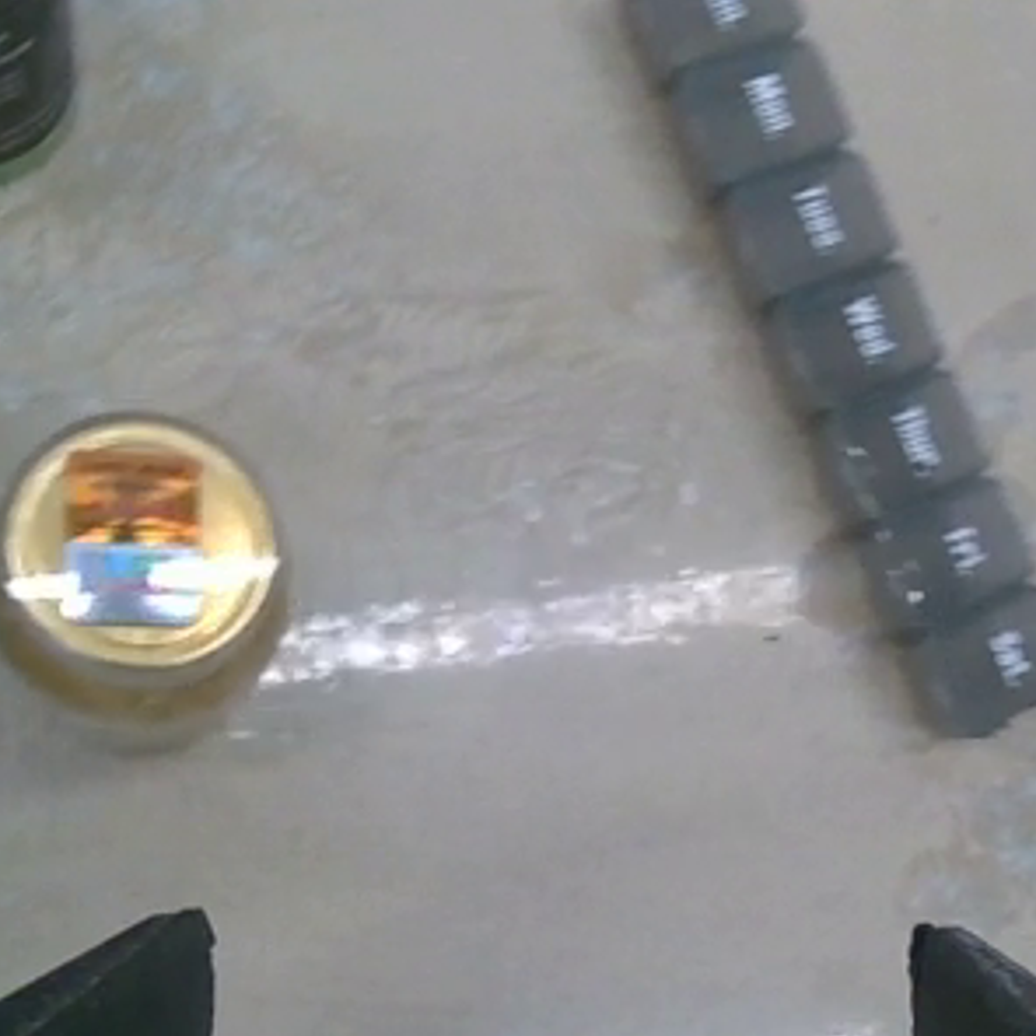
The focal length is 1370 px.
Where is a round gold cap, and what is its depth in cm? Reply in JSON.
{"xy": [131, 568], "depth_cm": 19.6}
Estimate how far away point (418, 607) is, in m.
0.31
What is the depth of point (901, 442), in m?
0.33
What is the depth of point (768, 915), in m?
0.33
